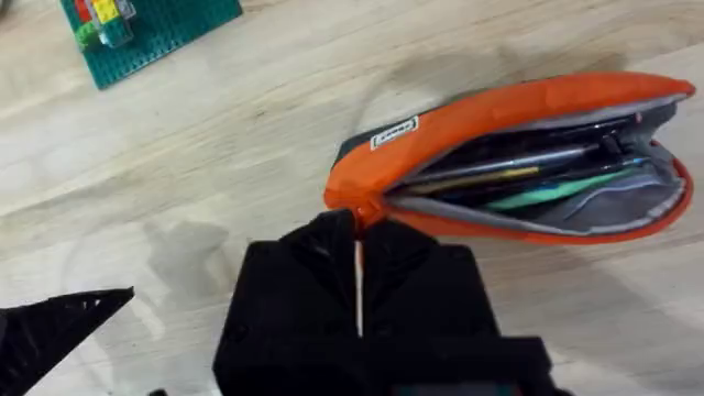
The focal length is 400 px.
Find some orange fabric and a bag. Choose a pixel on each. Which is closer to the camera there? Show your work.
Orange fabric: at (514, 105), depth: about 23.1 cm
Bag: at (531, 163), depth: about 26.9 cm
Comparison: 23.1 < 26.9
Answer: orange fabric
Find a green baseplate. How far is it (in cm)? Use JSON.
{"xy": [169, 22], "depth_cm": 35.3}
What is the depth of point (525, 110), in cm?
22.9
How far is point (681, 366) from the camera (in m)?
0.304
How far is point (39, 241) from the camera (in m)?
0.423
